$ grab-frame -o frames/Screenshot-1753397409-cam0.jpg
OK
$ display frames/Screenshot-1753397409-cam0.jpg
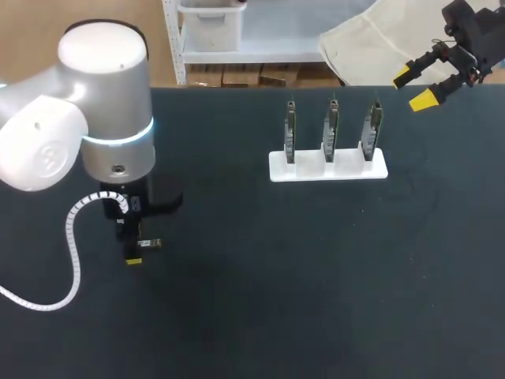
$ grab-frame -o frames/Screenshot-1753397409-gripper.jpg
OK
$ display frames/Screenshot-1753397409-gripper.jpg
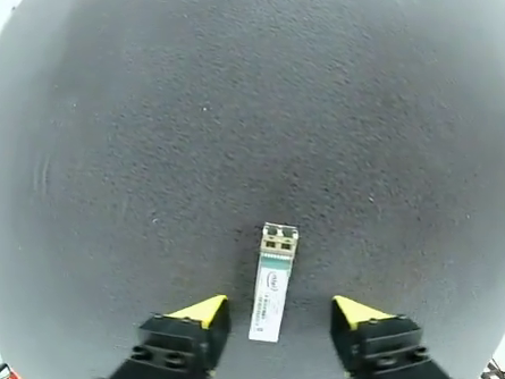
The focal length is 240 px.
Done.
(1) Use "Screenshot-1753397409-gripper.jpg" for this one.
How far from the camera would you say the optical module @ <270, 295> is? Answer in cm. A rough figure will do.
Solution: Maybe 9cm.
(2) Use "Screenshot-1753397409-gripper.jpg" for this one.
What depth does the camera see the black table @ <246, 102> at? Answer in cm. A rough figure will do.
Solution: 10cm from the camera.
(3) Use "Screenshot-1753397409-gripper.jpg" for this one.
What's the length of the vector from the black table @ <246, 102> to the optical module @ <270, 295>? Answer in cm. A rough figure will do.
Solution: roughly 8cm
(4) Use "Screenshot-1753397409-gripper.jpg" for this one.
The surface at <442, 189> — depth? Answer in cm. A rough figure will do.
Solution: I'd estimate 9cm.
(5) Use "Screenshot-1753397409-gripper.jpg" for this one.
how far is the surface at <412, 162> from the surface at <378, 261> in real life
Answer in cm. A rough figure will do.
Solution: Estimated: 5cm.
